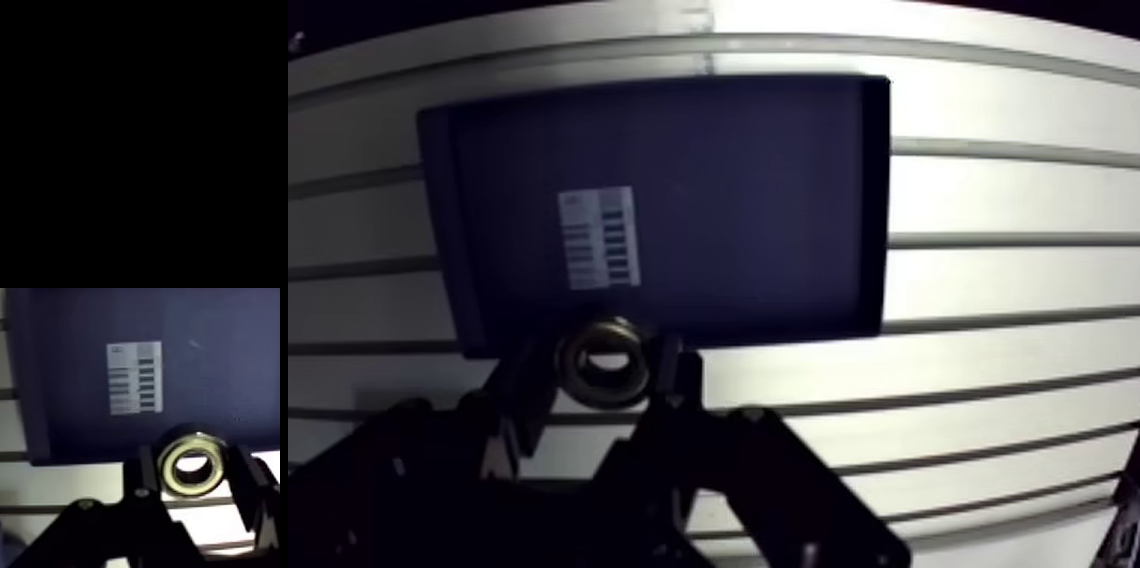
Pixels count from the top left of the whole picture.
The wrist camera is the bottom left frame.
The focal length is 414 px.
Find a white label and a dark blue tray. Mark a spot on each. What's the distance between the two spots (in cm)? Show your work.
White label: pixel (133, 377), depth ~ 27.6 cm
Dark blue tray: pixel (67, 345), depth ~ 26.6 cm
Gap across the image ~ 4.8 cm
Depth gap = 27.6 - 26.6 = 1.0 cm
Total distance = sqrt(gap across the image**2 + depth gap**2) = sqrt(4.8**2 + 1.0**2) = 4.9 cm
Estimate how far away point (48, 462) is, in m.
0.273
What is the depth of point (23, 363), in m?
0.245
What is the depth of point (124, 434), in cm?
29.2
